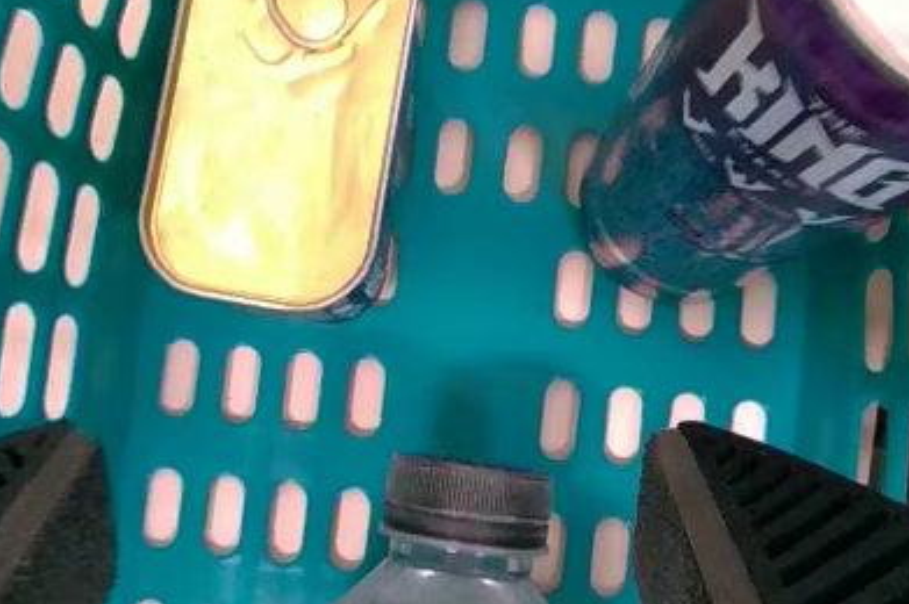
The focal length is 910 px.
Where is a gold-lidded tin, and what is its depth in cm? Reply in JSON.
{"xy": [284, 124], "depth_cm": 21.4}
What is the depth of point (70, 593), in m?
0.10
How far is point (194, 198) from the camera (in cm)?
21.2
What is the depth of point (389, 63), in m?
0.22
